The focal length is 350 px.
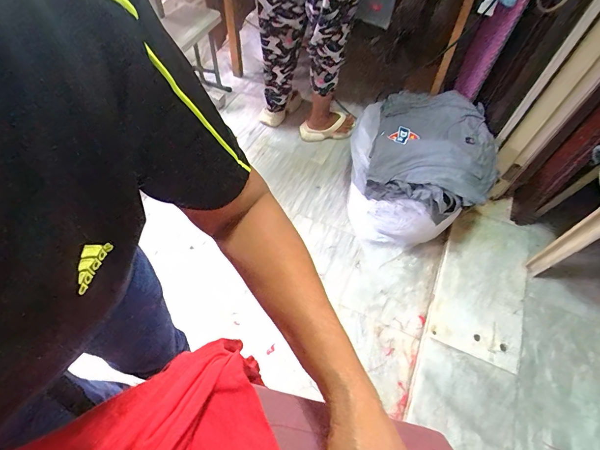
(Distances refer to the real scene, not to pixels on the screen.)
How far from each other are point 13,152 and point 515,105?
1594mm

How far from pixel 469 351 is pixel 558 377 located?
0.283 metres

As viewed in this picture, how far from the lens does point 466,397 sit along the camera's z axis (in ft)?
3.401

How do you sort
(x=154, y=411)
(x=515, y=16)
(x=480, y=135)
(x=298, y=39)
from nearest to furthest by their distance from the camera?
(x=154, y=411) < (x=515, y=16) < (x=480, y=135) < (x=298, y=39)

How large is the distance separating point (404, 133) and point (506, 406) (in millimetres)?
961

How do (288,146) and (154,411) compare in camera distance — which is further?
(288,146)

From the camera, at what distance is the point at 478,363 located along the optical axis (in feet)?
3.645

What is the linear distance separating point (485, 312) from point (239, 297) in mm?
910

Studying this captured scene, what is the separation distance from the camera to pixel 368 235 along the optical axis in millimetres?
1395

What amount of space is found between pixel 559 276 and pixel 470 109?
0.761 metres

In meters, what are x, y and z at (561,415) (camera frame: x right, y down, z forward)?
(0.779, 0.568, 1.030)

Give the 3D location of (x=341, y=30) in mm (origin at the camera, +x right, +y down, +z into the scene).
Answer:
(139, -660, 1169)

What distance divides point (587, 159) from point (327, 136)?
1.009m

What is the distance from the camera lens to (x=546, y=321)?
1238mm

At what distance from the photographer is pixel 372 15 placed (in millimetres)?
1308

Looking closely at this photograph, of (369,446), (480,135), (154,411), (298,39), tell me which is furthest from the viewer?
(298,39)

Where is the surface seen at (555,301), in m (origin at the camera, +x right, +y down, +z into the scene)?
(0.910, 0.274, 1.231)

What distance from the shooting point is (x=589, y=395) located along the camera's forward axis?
3.546 feet

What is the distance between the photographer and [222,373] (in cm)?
31.4

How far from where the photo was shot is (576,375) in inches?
44.07

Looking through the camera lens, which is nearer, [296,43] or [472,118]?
[472,118]

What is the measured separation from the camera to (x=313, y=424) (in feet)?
0.981

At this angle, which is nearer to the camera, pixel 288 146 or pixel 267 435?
pixel 267 435
